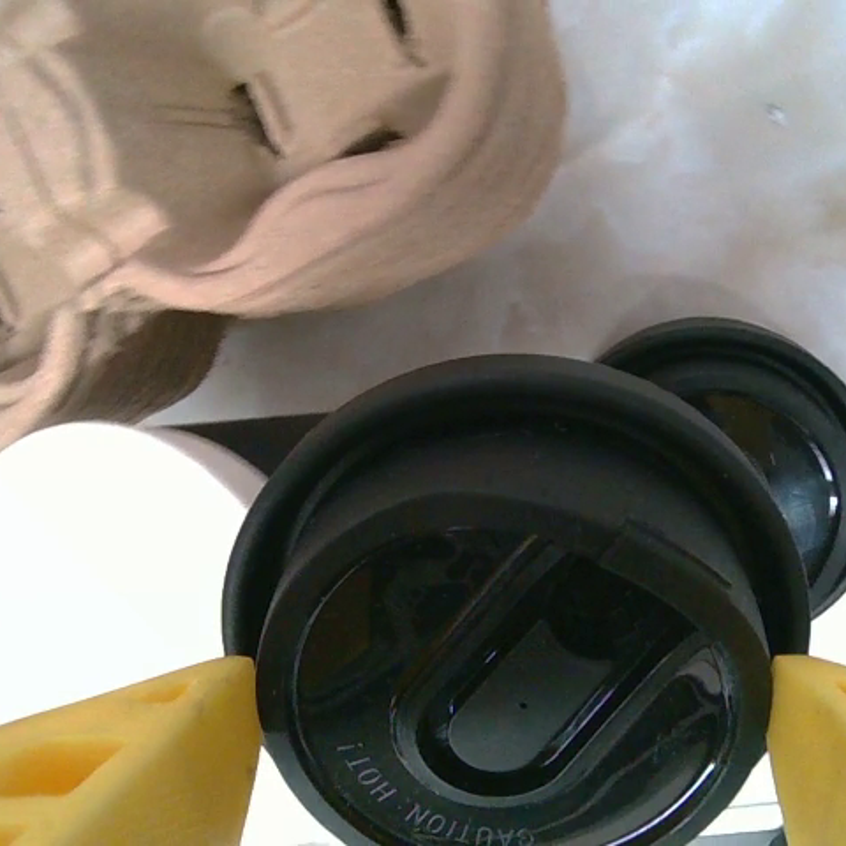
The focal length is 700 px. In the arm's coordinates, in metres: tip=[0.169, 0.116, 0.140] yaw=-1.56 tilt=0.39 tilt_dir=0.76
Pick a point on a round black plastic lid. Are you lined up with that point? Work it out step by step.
Round black plastic lid: at (510, 582)
Going straight down, the gripper lands at: (514, 692)
Gap right in the image ~ 0.001 m
Gap up in the image ~ 0.018 m
Image right, in the arm's axes = (cos(yaw), sin(yaw)) = (cos(-1.56), sin(-1.56)) = (0.011, -1.000)
Image up, in the arm's axes = (-sin(yaw), cos(yaw)) = (1.000, 0.011)
Move = gap right * image right + gap up * image up = 0.001 * (0.011, -1.000) + 0.018 * (1.000, 0.011) = (0.018, -0.001) m
Target = tip + move = (0.169, 0.116) + (0.018, -0.001) = (0.187, 0.115) m
Length of the move = sqrt(0.018**2 + (-0.001)**2) = 0.018 m
Lined up (within 0.02 m)? 0.018 < 0.02, so yes
